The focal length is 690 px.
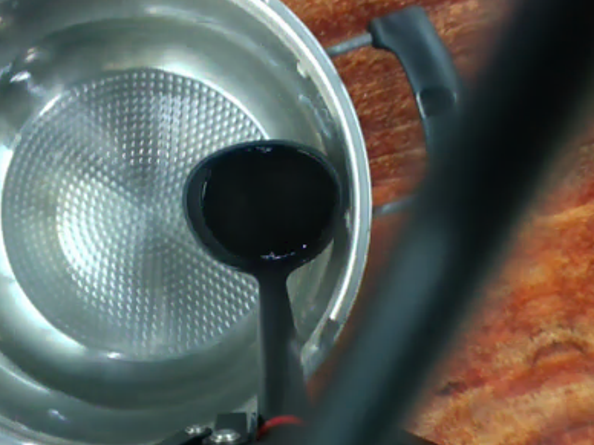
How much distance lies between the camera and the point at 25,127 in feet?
1.50

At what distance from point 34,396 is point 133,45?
0.757 ft

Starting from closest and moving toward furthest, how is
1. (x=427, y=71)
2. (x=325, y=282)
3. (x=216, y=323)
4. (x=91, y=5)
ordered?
1. (x=427, y=71)
2. (x=325, y=282)
3. (x=91, y=5)
4. (x=216, y=323)

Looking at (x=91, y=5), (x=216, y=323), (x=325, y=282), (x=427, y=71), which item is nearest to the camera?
(x=427, y=71)

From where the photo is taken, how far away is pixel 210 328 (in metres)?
0.46

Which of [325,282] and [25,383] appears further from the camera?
[25,383]

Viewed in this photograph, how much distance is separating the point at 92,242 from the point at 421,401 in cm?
24.5

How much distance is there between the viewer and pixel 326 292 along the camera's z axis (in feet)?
1.27

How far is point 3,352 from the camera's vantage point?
436mm

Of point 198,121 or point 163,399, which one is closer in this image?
point 163,399

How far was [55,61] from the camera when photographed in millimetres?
451

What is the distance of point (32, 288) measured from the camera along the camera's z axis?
45.6 centimetres

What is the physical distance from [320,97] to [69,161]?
0.592 feet

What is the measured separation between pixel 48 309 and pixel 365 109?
0.825ft

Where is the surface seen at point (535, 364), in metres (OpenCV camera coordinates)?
(0.161, 0.096, 0.468)

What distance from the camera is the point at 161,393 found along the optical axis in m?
0.44

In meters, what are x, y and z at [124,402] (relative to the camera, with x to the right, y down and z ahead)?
(-0.109, 0.114, 0.433)

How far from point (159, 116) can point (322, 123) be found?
11.8 cm

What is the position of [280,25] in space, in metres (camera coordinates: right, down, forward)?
(-0.009, -0.107, 0.378)

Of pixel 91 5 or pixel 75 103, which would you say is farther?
pixel 75 103

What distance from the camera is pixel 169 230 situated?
458mm

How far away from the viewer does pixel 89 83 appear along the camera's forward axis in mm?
458

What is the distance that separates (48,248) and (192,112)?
0.13 m
